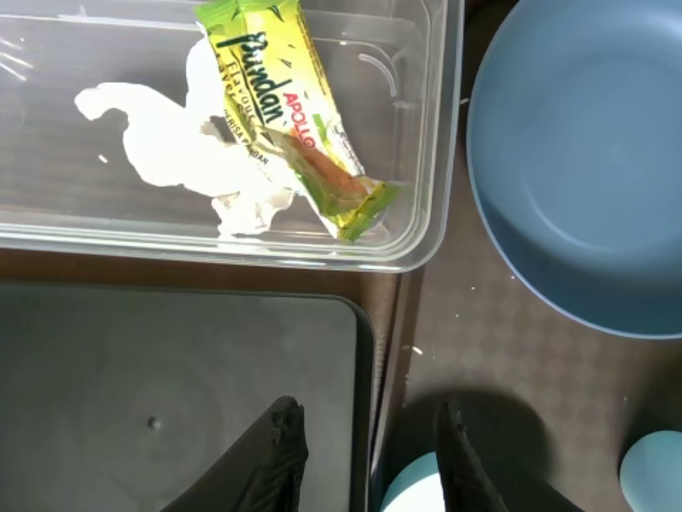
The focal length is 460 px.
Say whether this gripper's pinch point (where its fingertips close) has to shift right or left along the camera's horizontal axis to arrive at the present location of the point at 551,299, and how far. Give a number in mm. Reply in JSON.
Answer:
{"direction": "right", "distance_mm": 105}

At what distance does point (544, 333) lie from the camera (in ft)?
0.914

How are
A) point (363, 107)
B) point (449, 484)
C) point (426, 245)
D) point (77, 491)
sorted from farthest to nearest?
point (77, 491), point (363, 107), point (426, 245), point (449, 484)

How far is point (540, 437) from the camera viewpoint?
0.283 m

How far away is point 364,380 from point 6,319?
0.733ft

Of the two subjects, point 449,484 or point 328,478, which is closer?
point 449,484

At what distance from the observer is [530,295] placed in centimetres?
27.8

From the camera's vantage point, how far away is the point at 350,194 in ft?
0.818

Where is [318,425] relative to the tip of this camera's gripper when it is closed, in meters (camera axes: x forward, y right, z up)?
(0.193, -0.018, -0.072)

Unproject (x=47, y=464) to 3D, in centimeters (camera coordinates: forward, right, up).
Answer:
(29.8, -18.4, -13.1)

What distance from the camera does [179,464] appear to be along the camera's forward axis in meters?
0.294

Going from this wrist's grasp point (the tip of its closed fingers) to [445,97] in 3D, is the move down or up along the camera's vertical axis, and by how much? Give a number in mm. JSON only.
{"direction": "up", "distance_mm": 94}

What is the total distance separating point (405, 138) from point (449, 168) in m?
0.105

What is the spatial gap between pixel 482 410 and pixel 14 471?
0.296 metres

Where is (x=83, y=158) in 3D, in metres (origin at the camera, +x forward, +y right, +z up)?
(0.284, -0.154, 0.058)

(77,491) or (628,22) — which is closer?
(628,22)

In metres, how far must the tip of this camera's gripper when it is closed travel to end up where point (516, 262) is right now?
0.172

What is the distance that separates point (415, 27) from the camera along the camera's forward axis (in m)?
0.266

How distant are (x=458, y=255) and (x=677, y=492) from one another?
16.8 centimetres

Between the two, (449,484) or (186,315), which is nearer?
(449,484)

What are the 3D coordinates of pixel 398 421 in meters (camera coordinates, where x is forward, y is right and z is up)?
(0.286, 0.036, -0.103)

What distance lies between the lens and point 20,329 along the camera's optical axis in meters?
0.293

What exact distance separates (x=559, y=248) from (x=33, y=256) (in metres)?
0.320

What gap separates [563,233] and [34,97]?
328 mm

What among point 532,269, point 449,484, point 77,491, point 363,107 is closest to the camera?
point 449,484

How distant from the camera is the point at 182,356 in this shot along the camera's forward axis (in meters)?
0.289

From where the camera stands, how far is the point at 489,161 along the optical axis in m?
0.262
